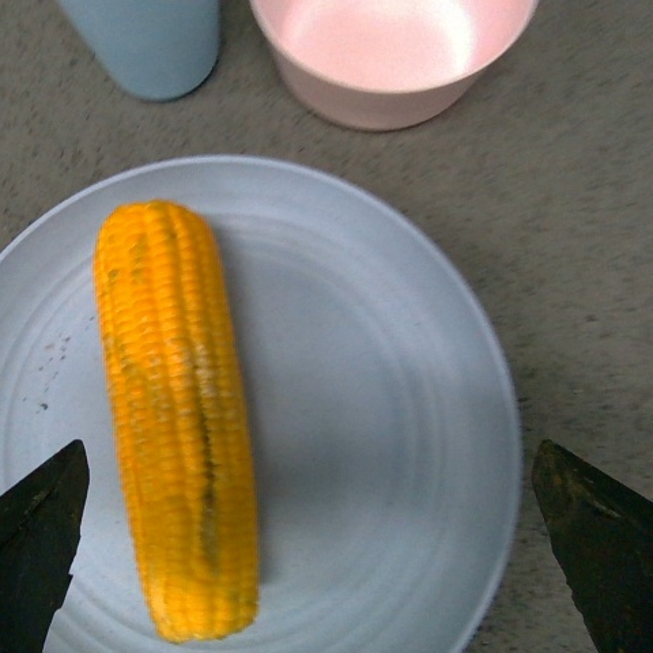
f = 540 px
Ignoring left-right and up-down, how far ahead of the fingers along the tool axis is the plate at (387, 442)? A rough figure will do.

Approximately 88 mm.

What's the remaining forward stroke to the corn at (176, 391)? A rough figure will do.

Approximately 68 mm.

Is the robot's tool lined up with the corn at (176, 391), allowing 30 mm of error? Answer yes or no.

No.

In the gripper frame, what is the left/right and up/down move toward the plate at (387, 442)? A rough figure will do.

Right 43 mm, then down 75 mm.

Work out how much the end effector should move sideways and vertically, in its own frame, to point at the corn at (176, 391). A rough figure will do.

Left 34 mm, then down 35 mm.

